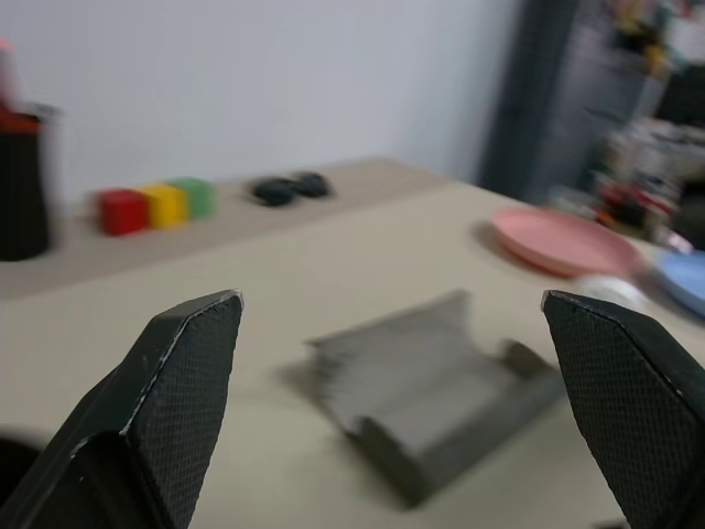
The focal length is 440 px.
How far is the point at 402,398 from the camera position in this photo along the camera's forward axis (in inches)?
11.74

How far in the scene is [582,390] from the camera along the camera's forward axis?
0.09 meters

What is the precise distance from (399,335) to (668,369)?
0.987 feet

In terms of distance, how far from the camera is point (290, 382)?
30.0cm

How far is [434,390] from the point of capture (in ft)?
1.01

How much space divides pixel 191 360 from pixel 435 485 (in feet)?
0.68

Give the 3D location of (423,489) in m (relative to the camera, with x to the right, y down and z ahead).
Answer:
(0.038, 0.122, 0.234)

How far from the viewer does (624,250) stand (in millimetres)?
582

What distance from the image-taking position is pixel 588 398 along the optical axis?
0.274 feet

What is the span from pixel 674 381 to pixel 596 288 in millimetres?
410

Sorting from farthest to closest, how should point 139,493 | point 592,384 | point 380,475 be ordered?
point 380,475, point 592,384, point 139,493

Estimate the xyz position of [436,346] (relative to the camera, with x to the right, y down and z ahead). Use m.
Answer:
(0.068, 0.066, 0.355)

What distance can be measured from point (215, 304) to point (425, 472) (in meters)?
0.19

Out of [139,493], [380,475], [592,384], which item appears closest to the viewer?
[139,493]

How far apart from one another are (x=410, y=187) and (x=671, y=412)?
0.75 meters

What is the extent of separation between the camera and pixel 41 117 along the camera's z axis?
408mm

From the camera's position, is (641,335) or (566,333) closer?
(641,335)

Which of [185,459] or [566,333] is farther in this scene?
[566,333]

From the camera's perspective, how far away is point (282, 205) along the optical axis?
25.08 inches

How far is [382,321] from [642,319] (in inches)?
11.73

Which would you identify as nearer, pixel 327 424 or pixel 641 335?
pixel 641 335

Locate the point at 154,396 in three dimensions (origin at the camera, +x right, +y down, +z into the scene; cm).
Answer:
(-2.9, 1.9, 6.2)

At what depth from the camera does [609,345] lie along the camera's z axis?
0.08 meters
